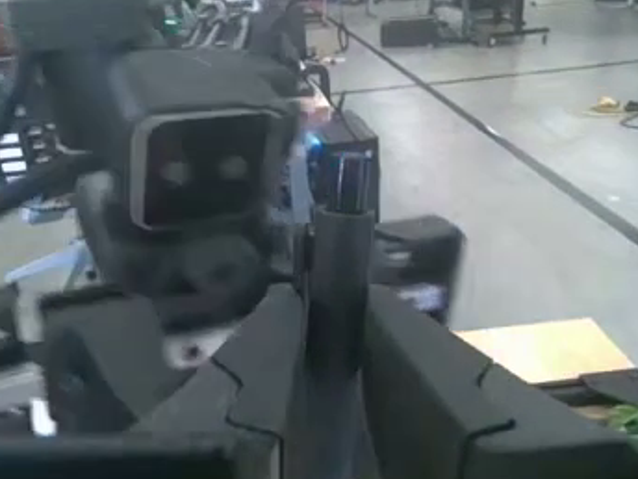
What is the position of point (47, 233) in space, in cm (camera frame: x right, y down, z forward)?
(-132.7, -3.2, 282.1)

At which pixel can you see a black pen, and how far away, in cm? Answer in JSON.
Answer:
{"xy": [323, 359], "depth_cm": 9.4}

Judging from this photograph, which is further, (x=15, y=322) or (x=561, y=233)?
(x=561, y=233)

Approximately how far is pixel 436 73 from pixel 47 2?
513.1 centimetres

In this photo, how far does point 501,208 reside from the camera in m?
2.943

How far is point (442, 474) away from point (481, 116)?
4465 millimetres

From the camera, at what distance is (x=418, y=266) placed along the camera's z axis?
8.96 inches

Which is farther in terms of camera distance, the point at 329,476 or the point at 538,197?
the point at 538,197

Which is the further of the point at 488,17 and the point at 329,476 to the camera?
the point at 488,17

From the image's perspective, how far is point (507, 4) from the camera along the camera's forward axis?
5300 millimetres

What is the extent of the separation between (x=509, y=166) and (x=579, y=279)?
1186 mm

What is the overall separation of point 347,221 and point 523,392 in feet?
0.106

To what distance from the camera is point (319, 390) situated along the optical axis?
95mm

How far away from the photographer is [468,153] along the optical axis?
3.630 meters

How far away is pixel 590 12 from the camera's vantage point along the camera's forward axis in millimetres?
5490

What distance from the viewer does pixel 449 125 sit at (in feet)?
13.498

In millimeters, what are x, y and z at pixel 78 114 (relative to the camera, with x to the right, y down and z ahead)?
(-71, -37, 172)

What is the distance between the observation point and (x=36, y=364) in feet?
0.553
